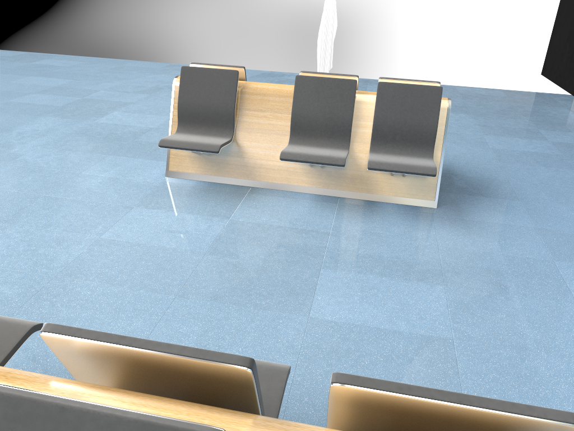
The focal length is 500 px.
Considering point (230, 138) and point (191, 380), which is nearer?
point (191, 380)

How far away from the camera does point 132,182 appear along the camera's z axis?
4150 mm

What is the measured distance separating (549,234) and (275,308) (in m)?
2.20

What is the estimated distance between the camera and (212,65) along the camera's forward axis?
425cm

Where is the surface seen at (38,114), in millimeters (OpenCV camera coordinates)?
(-2928, -1185, 5854)

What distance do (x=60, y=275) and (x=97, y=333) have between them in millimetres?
1988

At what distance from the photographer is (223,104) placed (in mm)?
4074

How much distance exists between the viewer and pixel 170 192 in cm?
400

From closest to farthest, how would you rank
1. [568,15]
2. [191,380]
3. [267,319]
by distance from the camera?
[191,380]
[267,319]
[568,15]

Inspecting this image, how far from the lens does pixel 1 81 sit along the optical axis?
7356 millimetres

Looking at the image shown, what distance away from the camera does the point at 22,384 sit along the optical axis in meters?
1.09

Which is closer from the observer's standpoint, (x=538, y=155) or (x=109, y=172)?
(x=109, y=172)

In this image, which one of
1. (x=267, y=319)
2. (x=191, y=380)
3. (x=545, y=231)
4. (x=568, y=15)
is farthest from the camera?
(x=568, y=15)

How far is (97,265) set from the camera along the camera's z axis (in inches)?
117

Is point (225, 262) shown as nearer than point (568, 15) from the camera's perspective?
Yes

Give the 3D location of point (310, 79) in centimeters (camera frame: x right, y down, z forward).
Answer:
(18, -108, 395)

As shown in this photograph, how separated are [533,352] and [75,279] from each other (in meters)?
2.47

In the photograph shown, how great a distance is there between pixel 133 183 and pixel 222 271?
1.58m

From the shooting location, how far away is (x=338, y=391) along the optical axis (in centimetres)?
102

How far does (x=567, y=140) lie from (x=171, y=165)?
457cm

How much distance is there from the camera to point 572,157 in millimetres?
5257

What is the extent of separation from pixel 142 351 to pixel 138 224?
8.29 ft

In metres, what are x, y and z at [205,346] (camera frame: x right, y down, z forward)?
(-0.39, 0.63, 2.38)
